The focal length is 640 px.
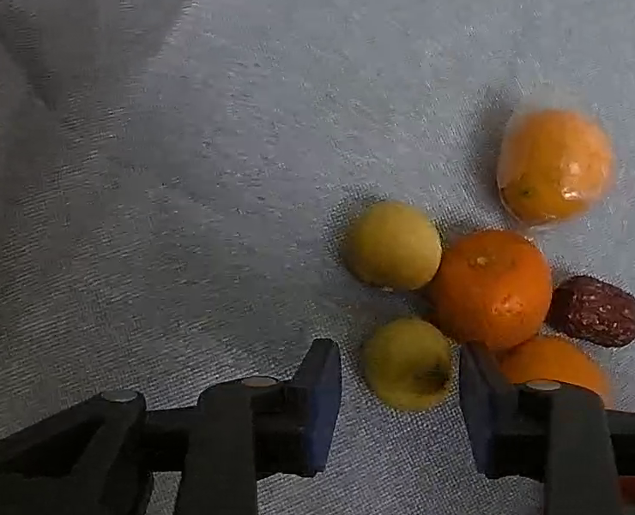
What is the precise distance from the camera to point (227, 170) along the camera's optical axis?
0.20m

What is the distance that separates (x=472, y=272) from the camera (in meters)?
0.18

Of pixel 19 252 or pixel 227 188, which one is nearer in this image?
pixel 19 252

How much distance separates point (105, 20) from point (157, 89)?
35 mm

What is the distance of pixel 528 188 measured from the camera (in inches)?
7.51

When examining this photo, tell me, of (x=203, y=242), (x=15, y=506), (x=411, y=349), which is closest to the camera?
(x=15, y=506)

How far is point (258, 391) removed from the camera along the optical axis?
0.347 feet

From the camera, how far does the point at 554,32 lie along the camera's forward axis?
0.24 metres

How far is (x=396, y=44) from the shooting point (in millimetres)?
223

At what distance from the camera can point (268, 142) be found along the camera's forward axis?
207 millimetres

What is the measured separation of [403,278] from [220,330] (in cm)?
5.7

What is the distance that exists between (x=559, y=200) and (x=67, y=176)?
0.507 ft

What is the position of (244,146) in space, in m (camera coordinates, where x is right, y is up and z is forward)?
(-0.024, 0.036, 0.206)

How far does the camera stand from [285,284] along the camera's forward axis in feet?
0.65

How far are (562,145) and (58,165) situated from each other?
0.16m

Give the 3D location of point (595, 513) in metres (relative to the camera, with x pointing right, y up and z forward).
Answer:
(0.031, -0.031, 0.065)

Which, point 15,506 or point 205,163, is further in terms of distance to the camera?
point 205,163

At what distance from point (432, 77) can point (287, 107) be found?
0.05 metres

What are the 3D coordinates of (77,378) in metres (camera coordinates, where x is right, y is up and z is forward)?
(-0.072, -0.037, 0.179)

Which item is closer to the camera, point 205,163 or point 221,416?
point 221,416

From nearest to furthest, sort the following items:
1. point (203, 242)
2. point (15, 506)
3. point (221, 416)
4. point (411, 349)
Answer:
point (15, 506), point (221, 416), point (411, 349), point (203, 242)

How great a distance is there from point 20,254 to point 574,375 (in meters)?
0.17

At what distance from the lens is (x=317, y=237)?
0.662ft
